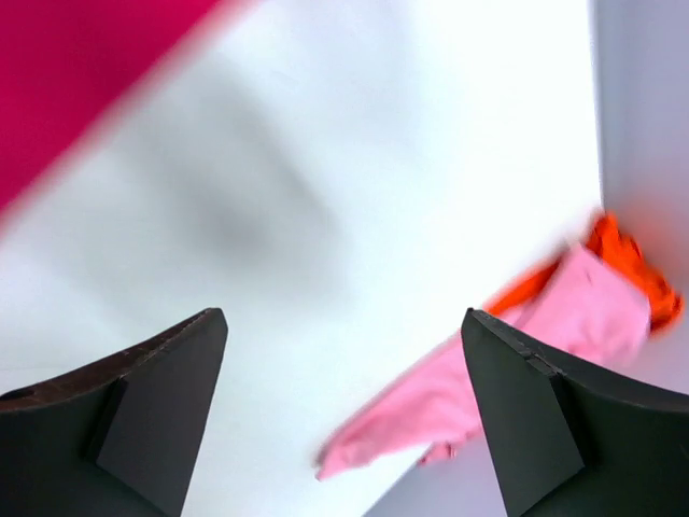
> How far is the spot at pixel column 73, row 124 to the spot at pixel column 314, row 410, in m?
0.284 m
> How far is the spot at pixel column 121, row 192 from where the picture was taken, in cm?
19.5 cm
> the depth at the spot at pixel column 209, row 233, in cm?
22.9 cm
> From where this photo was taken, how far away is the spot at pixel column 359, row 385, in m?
0.382 m
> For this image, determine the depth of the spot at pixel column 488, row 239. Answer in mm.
378 mm
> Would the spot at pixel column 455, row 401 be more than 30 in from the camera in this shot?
no
